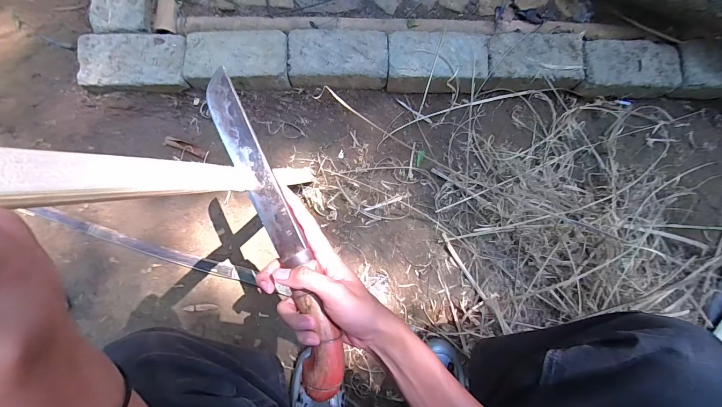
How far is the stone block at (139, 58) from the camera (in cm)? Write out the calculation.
Edge pixels: (77, 61), (183, 61)
True size ≈ 22.2 cm
Apparent size = 183 − 77 = 106 px
Focal length ≈ 330 px
Distance = focal length × true size ÷ apparent size = 330 × 22.2 ÷ 106 = 69.1 cm
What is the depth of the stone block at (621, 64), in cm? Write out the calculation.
Edge pixels: (586, 68), (681, 70)
True size ≈ 21.0 cm
Apparent size = √((681 − 586)² + (70 − 68)²) = 95 px
Distance = focal length × true size ÷ apparent size = 330 × 21.0 ÷ 95 = 72.9 cm
